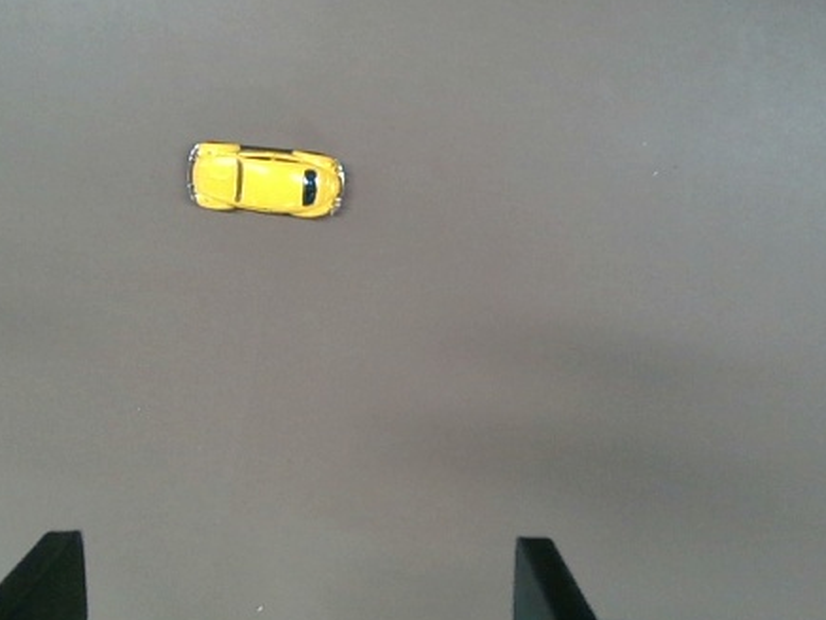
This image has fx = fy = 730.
[request] Range to the yellow beetle car? (in millimetres)
[reply] 509
[request] How wide does the yellow beetle car measure? (in millimetres)
[reply] 46
[request] I'd like the real length of the yellow beetle car, please. (in millimetres)
[reply] 109
